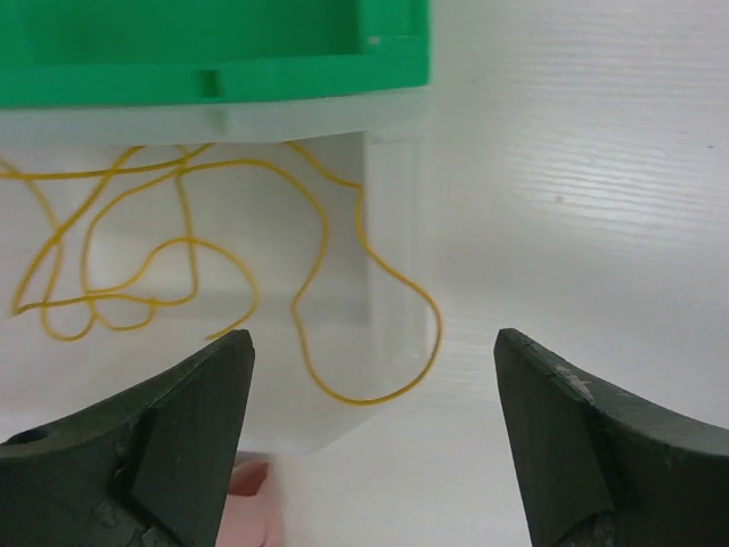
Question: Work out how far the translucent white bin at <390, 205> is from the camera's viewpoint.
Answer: It's 21.5 cm away.

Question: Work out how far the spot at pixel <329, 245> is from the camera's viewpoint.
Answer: It's 22.7 cm away.

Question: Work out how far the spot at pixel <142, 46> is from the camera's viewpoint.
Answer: It's 20.2 cm away.

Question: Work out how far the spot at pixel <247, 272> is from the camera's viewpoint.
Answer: It's 23.9 cm away.

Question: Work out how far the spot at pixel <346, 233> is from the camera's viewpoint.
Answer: It's 22.4 cm away.

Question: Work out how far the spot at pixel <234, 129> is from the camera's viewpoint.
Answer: It's 13.3 cm away.

